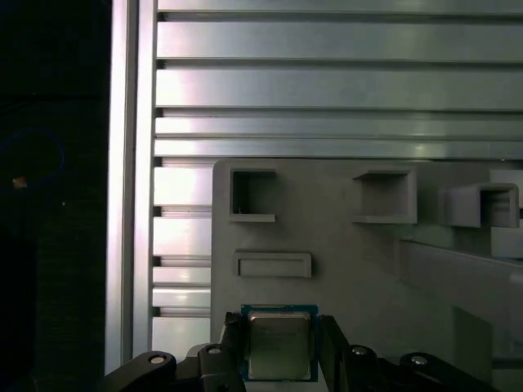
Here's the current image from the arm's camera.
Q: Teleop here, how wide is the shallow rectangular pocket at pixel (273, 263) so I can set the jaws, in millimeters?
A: 19 mm.
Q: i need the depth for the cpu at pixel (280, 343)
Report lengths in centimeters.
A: 15.0 cm.
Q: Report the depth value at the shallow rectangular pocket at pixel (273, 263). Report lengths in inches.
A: 9.5 in.
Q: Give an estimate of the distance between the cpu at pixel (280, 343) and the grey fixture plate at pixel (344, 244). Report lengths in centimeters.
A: 11.9 cm.
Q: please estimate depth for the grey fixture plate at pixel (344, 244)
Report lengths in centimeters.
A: 25.0 cm.
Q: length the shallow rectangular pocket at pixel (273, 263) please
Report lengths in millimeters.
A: 55 mm.
